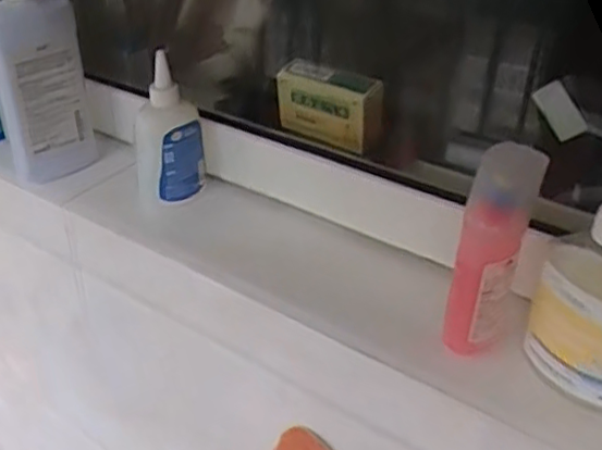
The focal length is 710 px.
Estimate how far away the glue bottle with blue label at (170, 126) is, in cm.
66.9
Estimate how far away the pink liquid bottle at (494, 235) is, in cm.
47.6
